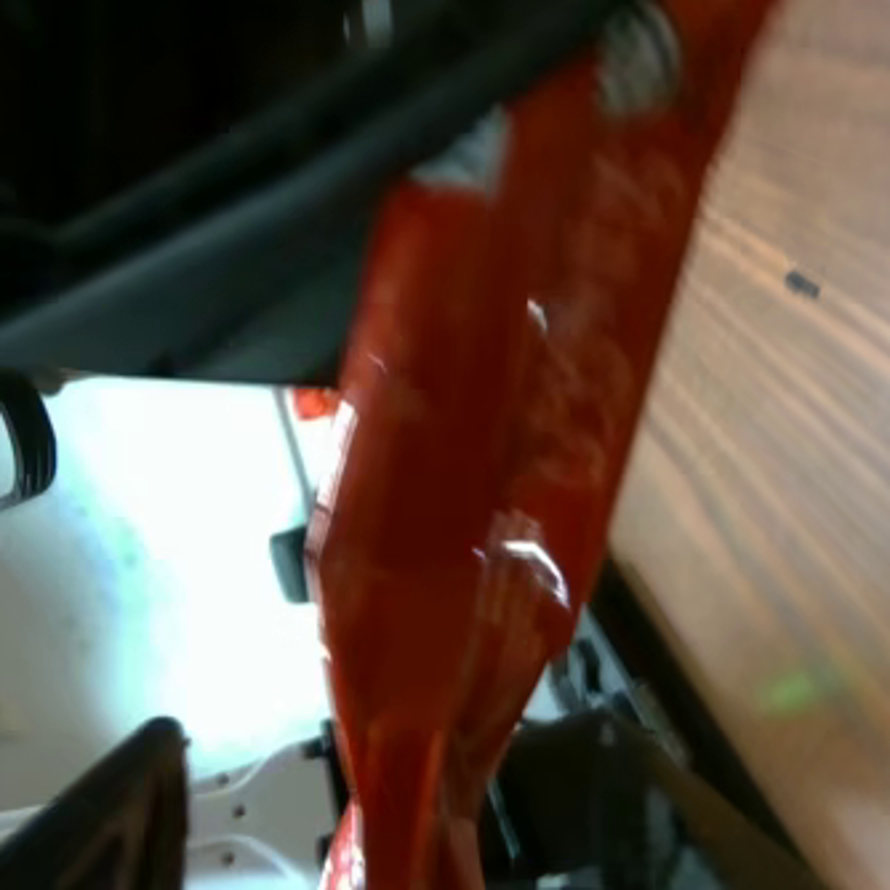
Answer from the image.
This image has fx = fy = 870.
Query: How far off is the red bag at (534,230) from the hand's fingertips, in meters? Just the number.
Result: 0.058
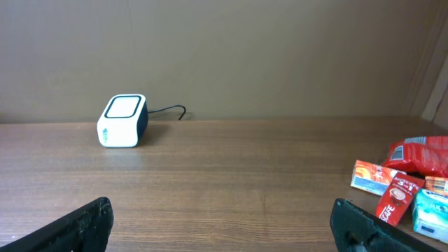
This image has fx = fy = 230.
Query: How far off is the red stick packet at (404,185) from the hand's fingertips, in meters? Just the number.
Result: 0.359
